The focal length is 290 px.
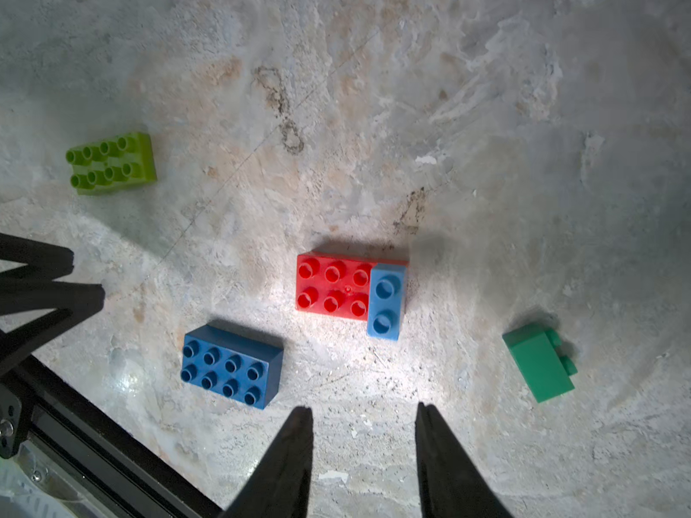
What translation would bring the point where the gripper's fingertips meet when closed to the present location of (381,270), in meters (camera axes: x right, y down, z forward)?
(0.013, -0.045, 0.044)

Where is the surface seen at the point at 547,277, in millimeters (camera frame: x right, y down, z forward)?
(108, 9, 151)

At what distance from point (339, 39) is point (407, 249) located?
4.55 inches

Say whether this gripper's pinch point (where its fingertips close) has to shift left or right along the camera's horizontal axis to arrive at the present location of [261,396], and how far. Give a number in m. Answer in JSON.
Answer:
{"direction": "left", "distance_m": 0.057}

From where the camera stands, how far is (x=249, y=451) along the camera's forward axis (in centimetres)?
21.6

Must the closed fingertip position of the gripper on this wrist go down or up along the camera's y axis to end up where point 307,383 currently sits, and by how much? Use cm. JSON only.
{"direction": "down", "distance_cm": 2.8}

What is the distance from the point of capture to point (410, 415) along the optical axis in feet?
0.595

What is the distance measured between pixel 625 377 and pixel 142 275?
12.05 inches

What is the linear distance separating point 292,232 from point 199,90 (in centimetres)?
10.2

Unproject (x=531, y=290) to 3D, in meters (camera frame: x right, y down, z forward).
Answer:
(0.101, 0.016, 0.154)

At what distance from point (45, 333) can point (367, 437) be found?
192mm

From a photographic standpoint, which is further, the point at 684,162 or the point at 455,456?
the point at 684,162

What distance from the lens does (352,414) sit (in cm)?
19.1

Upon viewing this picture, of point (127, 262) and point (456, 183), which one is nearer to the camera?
point (456, 183)

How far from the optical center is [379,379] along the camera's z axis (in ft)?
0.601

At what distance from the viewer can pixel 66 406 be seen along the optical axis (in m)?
0.263

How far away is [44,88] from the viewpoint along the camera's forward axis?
0.215m

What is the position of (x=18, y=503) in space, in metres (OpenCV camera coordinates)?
(-0.310, 0.217, 0.293)

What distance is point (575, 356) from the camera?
0.503 feet

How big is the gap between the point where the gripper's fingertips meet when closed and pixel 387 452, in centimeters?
11.7

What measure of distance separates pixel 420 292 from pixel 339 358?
0.216 ft

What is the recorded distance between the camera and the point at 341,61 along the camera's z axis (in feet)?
0.533

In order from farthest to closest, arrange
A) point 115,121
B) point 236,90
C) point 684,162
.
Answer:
point 115,121, point 236,90, point 684,162

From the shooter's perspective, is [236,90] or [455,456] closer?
[455,456]

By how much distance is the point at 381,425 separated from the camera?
187 mm

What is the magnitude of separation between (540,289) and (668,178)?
0.075 m

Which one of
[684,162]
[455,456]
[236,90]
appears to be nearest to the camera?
[455,456]
